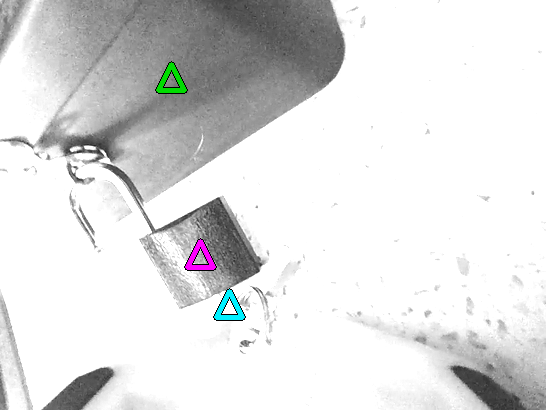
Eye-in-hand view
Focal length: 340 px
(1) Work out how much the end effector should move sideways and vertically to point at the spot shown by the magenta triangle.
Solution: 2.5 centimetres to the left and 1.2 centimetres up
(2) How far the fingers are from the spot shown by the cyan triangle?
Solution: 2.9 centimetres
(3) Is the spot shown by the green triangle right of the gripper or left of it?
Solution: left
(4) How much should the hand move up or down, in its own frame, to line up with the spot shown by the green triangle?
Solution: 6.5 centimetres up
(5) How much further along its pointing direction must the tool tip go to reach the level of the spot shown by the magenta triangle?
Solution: 2.0 centimetres
